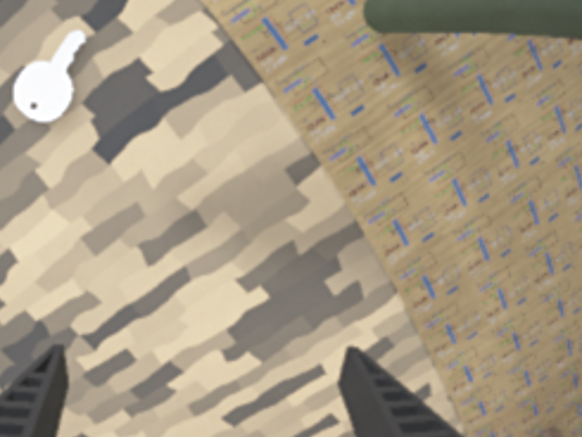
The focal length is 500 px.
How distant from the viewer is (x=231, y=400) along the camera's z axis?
26.6 centimetres

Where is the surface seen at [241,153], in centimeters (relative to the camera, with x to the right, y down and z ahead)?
(-2.2, -2.9, 22.1)

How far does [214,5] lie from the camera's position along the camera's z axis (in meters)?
0.94

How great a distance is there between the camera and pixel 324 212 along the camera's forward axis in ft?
0.78

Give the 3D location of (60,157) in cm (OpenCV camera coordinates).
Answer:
(-10.2, -3.0, 20.5)

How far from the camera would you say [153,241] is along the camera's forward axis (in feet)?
0.74

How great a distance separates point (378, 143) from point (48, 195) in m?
0.96

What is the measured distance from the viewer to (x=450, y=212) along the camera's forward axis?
46.92 inches

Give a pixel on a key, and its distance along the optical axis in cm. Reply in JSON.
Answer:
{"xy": [48, 81], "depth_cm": 19.0}

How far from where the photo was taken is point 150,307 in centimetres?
23.8

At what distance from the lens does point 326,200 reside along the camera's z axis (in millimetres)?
237

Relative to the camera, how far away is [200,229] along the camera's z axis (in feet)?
0.75
